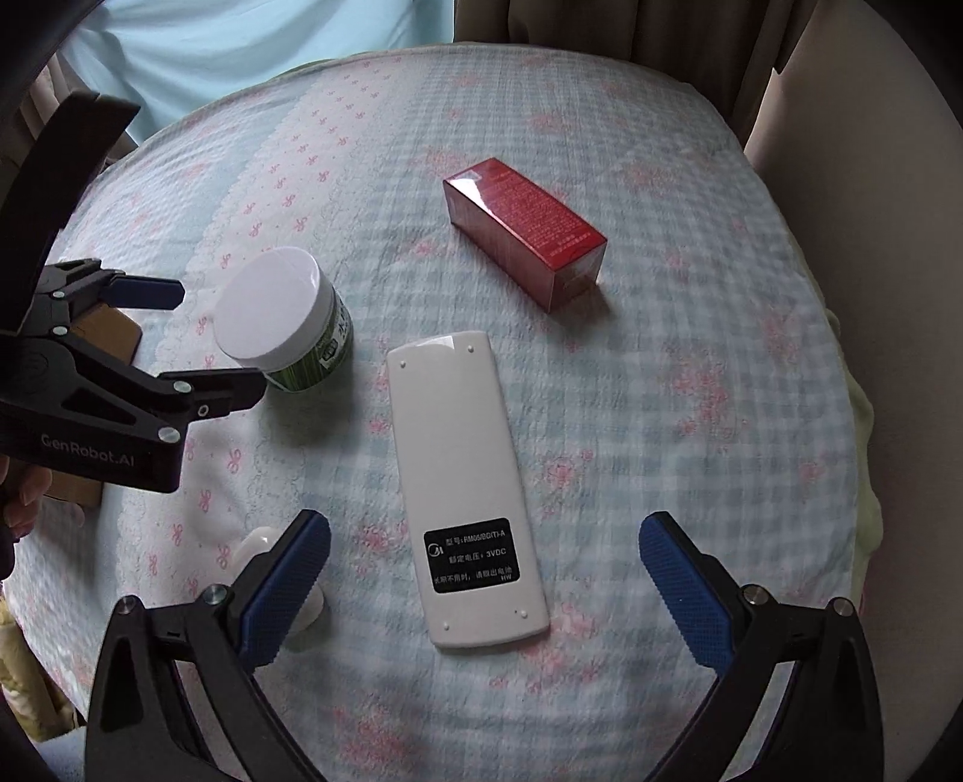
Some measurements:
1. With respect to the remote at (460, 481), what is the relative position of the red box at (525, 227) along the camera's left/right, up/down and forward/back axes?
Right by 1.3 in; up by 5.3 in; forward by 0.5 in
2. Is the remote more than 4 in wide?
No
